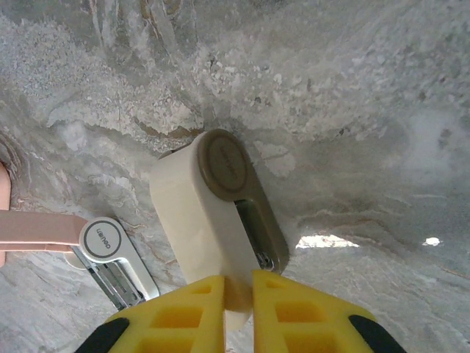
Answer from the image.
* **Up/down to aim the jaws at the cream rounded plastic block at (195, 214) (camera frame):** up
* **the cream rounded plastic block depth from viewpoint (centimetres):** 8.9
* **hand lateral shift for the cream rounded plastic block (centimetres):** left by 1.3
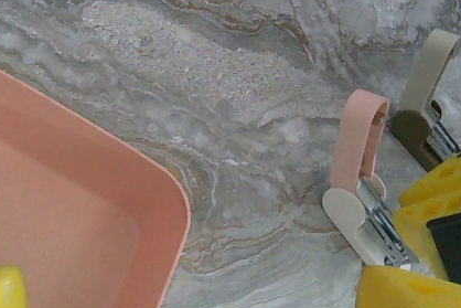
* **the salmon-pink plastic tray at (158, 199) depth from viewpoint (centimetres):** 18.8
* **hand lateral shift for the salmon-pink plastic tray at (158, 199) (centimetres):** left by 1.4
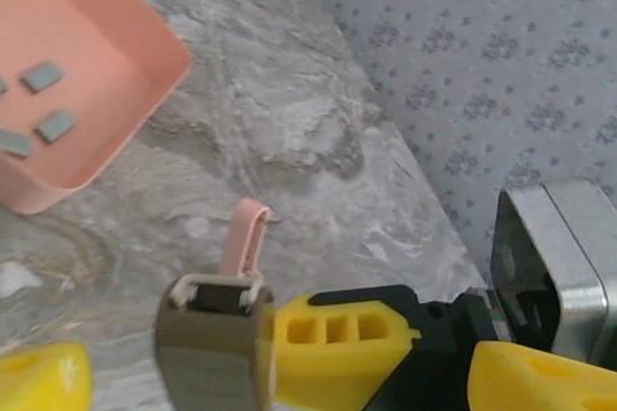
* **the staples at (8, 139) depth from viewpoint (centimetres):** 28.4
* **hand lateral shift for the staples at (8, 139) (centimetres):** left by 15.2
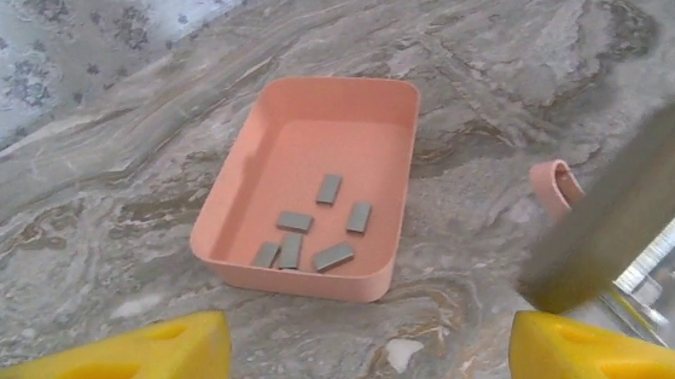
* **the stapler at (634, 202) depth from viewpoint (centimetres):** 8.1
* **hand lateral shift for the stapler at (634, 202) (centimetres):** right by 4.5
